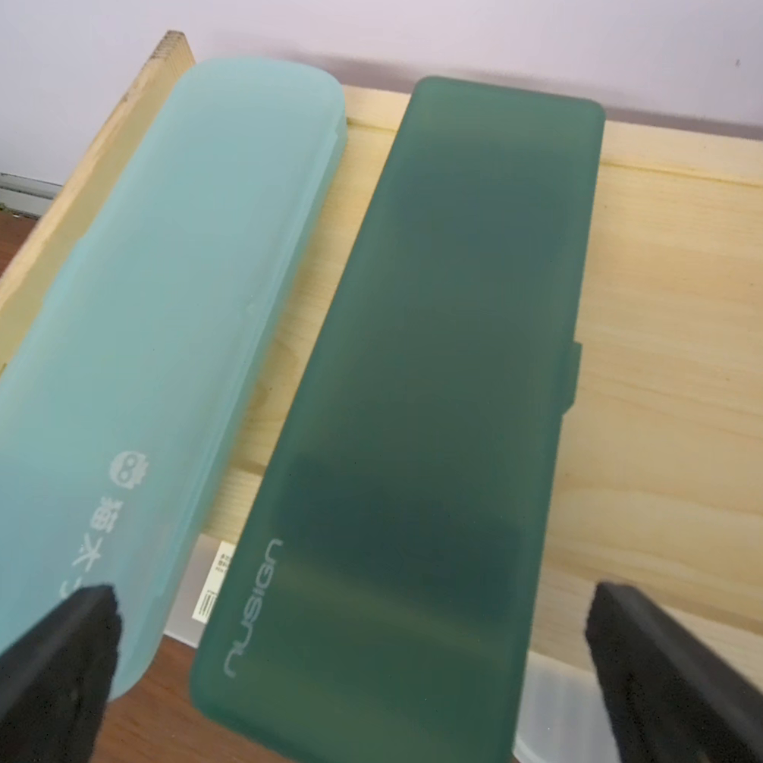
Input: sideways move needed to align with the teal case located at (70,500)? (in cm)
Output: 7.7 centimeters to the left
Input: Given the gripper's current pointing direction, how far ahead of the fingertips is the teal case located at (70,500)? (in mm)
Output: Approximately 47 millimeters
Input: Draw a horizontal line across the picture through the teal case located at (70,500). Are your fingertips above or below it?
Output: Below
